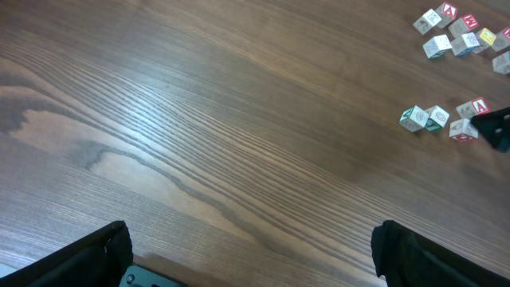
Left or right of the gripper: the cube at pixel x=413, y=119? right
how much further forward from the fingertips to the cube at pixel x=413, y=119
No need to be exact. 34 cm
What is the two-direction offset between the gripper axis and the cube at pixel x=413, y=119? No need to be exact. 27 cm right / 8 cm down
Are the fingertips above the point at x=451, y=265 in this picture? yes
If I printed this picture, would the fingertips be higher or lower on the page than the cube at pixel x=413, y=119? lower
